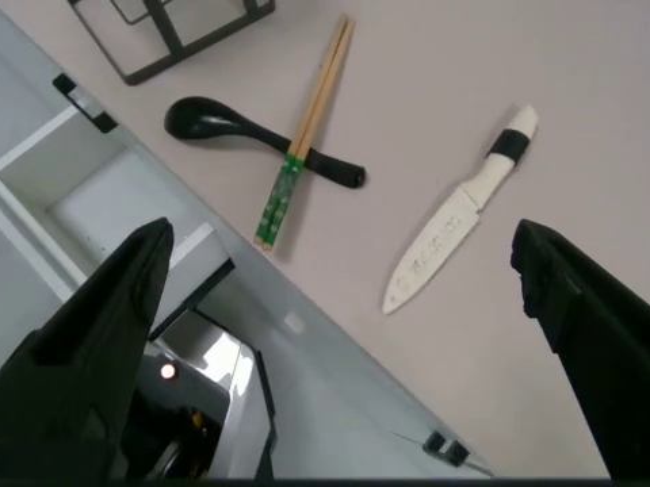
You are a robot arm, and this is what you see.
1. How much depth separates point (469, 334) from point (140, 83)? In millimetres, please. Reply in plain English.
Point (140, 83) is farther from the camera than point (469, 334) by 56 mm.
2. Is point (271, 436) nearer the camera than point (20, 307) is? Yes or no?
Yes
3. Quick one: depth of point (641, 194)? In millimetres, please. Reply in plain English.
Point (641, 194) is at a depth of 342 mm.
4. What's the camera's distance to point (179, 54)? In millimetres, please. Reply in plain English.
The camera sees point (179, 54) at a depth of 361 mm.
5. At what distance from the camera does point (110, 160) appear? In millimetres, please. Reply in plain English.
Point (110, 160) appears at a camera distance of 791 mm.
